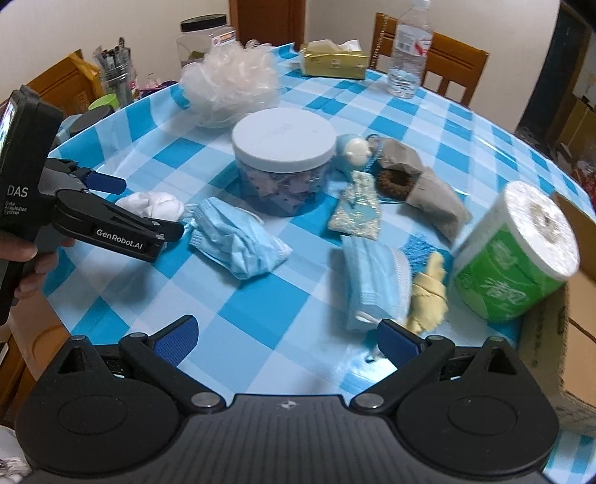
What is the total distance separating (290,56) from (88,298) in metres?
0.666

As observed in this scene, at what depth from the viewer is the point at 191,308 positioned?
0.216m

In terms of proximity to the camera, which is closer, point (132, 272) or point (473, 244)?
point (473, 244)

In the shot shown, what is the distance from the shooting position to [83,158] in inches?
10.17

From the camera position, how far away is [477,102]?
1400 millimetres

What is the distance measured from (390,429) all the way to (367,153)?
0.916 feet

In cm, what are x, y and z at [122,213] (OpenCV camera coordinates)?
(-12.0, -3.0, 17.2)

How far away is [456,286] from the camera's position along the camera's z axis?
22.8 cm

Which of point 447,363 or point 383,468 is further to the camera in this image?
point 447,363

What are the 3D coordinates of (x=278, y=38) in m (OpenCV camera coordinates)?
(-0.088, -1.666, 1.653)

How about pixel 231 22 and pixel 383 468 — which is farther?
pixel 231 22

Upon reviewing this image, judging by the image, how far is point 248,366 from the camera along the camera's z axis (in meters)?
0.192

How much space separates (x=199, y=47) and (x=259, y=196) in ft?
1.264

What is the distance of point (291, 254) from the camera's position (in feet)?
0.809

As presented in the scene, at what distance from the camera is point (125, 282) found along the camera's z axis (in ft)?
0.738

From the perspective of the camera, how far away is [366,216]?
0.822ft

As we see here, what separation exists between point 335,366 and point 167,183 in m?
0.263

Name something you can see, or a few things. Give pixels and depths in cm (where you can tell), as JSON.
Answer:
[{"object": "glittery sachet", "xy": [360, 212], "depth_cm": 25.1}, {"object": "white-lidded jar", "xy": [283, 160], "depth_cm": 21.3}, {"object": "water bottle", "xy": [408, 48]}, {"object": "yellow cloth", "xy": [428, 298], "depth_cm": 20.0}, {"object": "folded blue mask", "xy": [373, 283], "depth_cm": 18.9}, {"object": "green toilet roll", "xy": [518, 257], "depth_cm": 15.2}]
